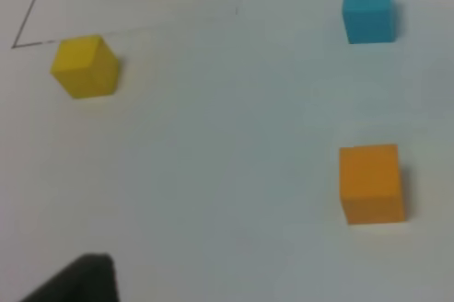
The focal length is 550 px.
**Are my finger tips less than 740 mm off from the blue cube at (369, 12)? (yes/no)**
Yes

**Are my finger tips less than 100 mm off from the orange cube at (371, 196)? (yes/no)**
No

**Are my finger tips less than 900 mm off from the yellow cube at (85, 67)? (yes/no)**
Yes

